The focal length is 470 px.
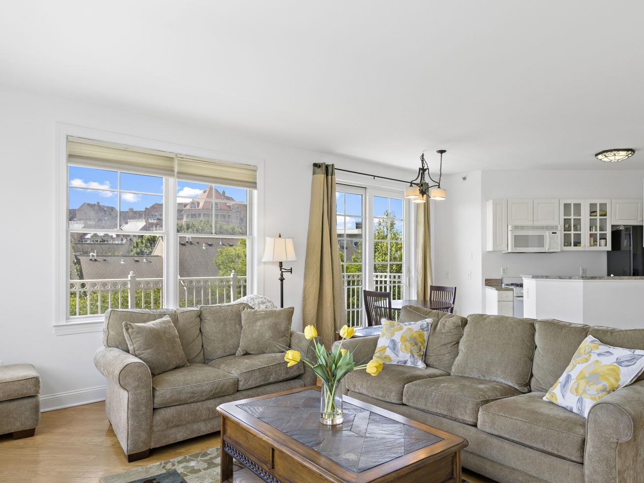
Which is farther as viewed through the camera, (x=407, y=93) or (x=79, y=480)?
(x=407, y=93)

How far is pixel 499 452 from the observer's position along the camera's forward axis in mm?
2397

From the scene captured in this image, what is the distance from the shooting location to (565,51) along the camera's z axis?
2.96m

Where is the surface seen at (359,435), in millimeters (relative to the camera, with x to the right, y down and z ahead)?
(179, 889, 2086)

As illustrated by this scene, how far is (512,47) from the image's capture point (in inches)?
116

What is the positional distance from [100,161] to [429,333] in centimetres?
325

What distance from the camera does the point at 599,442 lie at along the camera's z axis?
1.96m

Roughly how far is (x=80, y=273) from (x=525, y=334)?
3.77 m

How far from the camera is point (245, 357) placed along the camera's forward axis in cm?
397

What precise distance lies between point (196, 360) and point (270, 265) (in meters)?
1.78

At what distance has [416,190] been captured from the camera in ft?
16.7

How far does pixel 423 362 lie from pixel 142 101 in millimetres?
3228

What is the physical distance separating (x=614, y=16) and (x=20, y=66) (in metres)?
3.89

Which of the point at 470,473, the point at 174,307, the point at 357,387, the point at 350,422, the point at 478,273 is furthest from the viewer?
the point at 478,273

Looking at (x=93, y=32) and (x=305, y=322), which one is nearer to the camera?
(x=93, y=32)

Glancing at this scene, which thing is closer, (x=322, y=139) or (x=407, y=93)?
(x=407, y=93)

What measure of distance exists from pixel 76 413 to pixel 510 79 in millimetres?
4362

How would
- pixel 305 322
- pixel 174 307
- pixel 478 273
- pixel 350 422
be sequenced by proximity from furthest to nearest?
pixel 478 273
pixel 305 322
pixel 174 307
pixel 350 422

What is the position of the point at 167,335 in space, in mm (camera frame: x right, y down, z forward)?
(-1145, 716, 3614)

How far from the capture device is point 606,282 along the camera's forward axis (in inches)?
176

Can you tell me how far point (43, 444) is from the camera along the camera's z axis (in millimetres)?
3335

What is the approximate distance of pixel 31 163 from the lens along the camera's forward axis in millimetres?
4093

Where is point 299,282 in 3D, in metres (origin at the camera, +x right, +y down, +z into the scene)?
(-0.25, 0.51, 5.74)
